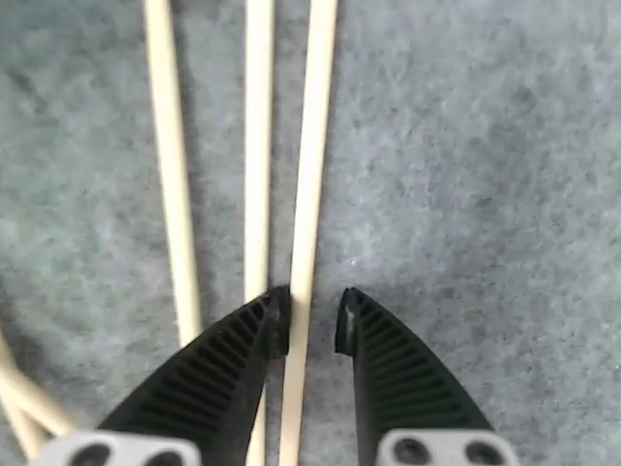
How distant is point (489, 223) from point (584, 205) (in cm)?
2.8

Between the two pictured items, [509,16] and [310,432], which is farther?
[310,432]

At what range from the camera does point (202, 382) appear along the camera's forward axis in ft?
0.29

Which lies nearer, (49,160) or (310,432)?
(49,160)

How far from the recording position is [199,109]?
101 millimetres

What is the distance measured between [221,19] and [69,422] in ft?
0.35

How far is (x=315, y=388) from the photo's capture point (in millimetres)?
130

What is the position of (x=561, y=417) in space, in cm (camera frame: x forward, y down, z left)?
(14.8, 6.2, -8.2)

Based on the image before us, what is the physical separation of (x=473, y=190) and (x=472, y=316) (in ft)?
0.12

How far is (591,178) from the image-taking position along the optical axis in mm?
121

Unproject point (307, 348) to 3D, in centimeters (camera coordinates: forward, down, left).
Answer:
(12.5, 3.3, 0.4)

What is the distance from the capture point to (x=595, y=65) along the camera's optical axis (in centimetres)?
11.1

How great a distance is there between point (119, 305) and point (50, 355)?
0.076 feet

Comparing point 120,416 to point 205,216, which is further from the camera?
point 205,216

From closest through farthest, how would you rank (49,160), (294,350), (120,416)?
(120,416)
(49,160)
(294,350)

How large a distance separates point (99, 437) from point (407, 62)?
9.8 cm

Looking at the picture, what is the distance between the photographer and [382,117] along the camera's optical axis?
0.353ft

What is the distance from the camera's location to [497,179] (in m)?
0.12

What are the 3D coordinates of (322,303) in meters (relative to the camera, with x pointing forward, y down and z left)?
(0.122, 0.019, -0.001)

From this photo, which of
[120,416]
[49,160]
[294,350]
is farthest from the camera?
[294,350]

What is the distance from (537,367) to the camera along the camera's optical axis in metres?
0.14

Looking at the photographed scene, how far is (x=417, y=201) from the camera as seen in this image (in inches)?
4.57
